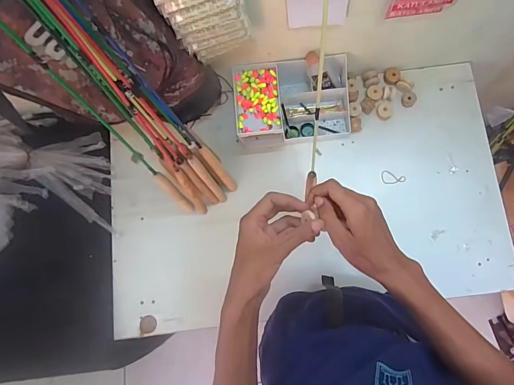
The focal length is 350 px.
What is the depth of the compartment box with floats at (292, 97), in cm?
73.0
